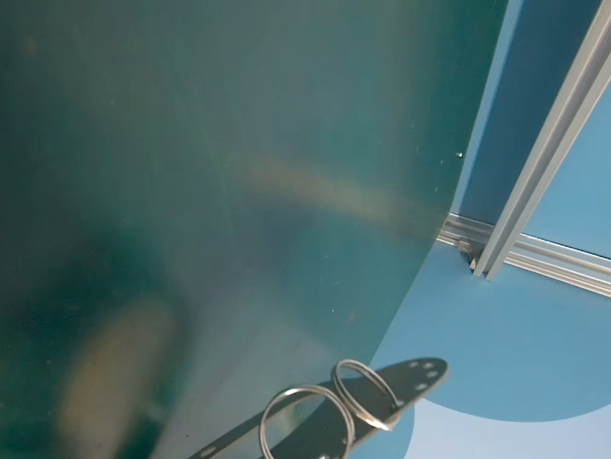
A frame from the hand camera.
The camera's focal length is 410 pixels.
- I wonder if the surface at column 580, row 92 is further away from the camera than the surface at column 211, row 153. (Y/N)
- Y
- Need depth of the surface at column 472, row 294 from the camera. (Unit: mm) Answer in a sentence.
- It's about 719mm away.
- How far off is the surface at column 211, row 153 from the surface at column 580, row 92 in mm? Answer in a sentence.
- My estimate is 413mm.
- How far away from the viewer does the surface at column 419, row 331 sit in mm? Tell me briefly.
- Depth: 697mm.
